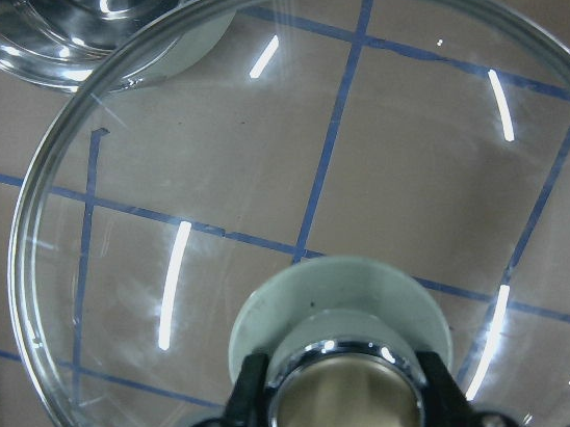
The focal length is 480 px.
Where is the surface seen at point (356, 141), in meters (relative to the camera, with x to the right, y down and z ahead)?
(0.074, -0.075, 0.498)

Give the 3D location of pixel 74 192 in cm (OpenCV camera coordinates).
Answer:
(-22.9, -2.3, 53.4)

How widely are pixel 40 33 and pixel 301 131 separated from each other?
0.249m

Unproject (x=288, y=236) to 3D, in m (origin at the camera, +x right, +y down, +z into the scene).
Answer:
(0.004, 0.026, 0.542)

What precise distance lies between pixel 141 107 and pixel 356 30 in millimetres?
227

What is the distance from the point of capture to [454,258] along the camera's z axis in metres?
0.532

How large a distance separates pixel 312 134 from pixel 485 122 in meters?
0.175

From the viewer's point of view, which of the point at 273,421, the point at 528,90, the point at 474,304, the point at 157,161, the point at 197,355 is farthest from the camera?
the point at 197,355

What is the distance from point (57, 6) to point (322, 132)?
0.268 m

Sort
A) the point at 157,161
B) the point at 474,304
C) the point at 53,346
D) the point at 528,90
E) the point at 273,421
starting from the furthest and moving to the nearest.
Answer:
the point at 474,304 → the point at 157,161 → the point at 528,90 → the point at 53,346 → the point at 273,421

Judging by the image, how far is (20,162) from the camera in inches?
21.33

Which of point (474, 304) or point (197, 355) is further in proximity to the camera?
point (197, 355)

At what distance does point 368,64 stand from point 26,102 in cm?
35.9

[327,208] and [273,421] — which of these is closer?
[273,421]

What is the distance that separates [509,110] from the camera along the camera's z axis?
0.466 m

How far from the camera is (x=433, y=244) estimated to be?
0.529 metres

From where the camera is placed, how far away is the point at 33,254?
18.4cm

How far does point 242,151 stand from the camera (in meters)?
0.511

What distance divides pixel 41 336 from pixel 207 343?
1.354ft

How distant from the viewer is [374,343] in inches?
4.80

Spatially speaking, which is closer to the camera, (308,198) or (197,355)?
(308,198)

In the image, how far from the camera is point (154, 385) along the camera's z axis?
24.04 inches

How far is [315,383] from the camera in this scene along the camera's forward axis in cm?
12.0
